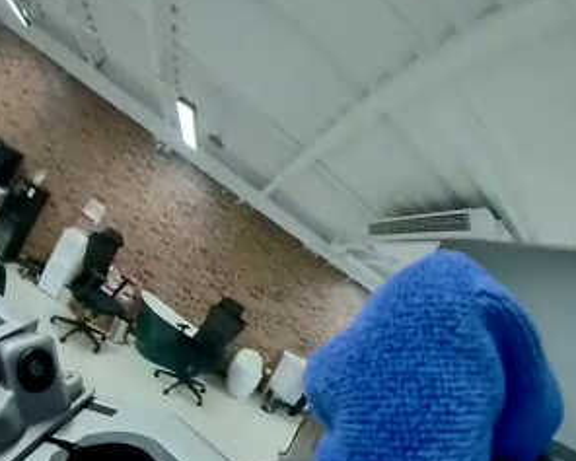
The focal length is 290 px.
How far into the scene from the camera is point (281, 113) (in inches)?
98.72

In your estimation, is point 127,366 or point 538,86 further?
point 127,366

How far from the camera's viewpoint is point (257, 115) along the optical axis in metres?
2.76

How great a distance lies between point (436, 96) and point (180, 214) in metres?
3.27

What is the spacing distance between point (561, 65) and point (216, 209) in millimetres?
3732

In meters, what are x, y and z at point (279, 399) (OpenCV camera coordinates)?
(-0.241, 2.302, 3.717)

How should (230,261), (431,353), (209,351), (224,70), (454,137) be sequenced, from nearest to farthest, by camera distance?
(431,353) → (454,137) → (224,70) → (209,351) → (230,261)

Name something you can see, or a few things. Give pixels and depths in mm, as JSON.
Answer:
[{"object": "cloth", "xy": [413, 446], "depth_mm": 43}]

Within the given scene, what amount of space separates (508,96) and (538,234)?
3.533 ft

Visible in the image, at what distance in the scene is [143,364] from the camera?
3171 millimetres

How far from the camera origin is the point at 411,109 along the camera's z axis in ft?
5.15

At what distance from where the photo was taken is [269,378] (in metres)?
3.89

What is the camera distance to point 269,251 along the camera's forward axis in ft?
13.41

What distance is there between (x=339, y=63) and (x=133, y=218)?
120.76 inches

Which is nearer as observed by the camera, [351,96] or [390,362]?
[390,362]

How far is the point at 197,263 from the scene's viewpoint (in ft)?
12.59

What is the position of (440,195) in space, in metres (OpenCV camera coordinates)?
(1.118, -0.307, 2.020)

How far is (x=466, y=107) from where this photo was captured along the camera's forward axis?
4.198 feet
